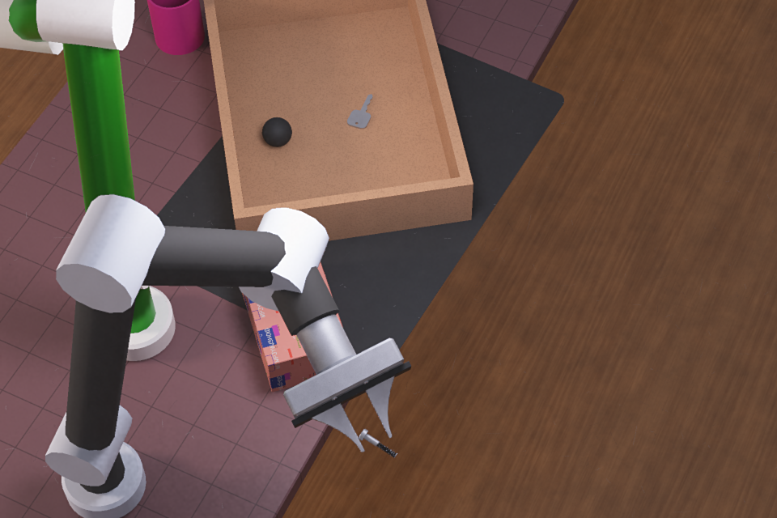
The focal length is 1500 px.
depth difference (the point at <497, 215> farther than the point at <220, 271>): 1.41m.
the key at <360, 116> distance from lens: 2.03m.
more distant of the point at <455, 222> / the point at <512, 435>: The point at <512, 435>.
